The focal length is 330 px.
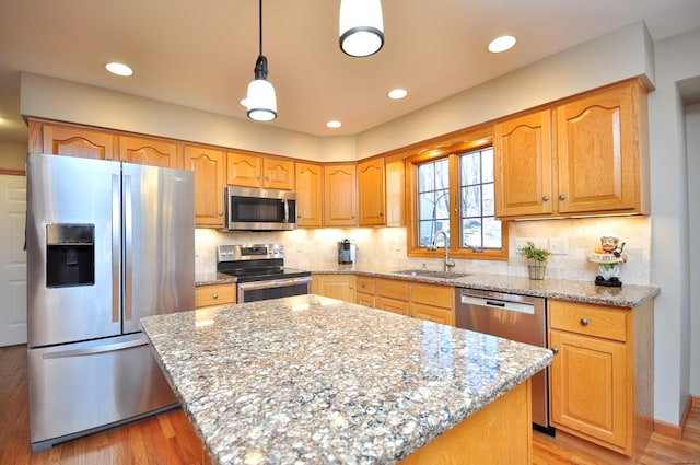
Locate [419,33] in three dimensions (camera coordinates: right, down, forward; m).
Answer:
(0.42, -1.20, 2.02)

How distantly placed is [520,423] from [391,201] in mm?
2831

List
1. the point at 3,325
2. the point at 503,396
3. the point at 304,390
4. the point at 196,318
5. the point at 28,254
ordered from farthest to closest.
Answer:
1. the point at 3,325
2. the point at 28,254
3. the point at 196,318
4. the point at 503,396
5. the point at 304,390

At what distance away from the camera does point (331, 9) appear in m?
1.78

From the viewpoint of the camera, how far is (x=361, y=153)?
12.9 ft

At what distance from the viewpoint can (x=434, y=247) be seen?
337cm

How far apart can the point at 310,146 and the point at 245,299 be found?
1.94 meters

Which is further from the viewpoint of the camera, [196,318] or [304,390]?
[196,318]

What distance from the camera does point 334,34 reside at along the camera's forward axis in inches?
79.0

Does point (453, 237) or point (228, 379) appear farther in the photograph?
point (453, 237)

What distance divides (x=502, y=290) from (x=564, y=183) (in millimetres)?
816

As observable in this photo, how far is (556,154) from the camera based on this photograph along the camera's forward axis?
2.24 meters

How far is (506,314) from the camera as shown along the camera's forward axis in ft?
7.09

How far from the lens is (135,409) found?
2.26 meters

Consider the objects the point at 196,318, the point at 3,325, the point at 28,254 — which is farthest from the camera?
the point at 3,325

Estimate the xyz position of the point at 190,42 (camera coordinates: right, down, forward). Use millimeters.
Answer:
(-991, -1185, 2078)

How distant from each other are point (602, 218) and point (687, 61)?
1.02 m

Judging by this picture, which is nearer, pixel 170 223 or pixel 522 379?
pixel 522 379

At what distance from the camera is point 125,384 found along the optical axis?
224 cm

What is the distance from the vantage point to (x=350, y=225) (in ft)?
13.0

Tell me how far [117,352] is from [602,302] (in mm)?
2934

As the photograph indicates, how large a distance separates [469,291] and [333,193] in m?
2.11

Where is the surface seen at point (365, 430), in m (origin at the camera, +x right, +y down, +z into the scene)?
(0.03, 0.34, 0.57)
